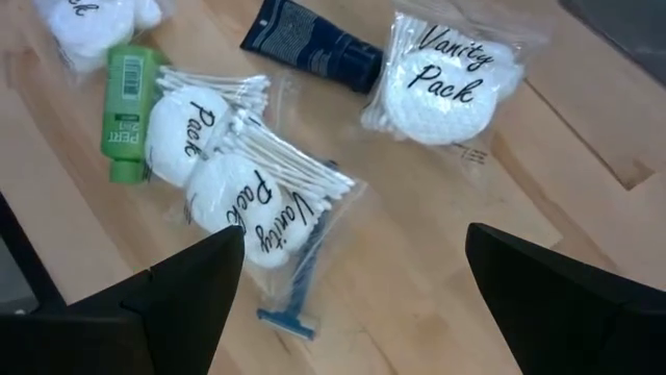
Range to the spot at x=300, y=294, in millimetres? It's roughly 230 millimetres from the lens.
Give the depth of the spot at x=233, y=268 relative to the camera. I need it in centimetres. Looks like 9.7 centimetres.
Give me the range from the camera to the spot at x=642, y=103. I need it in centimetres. Roughly 19.5 centimetres from the viewpoint.
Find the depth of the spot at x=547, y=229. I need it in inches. Roughly 8.0 inches.
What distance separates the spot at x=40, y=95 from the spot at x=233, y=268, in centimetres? I get 29.6 centimetres.
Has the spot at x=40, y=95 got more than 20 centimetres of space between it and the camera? Yes.
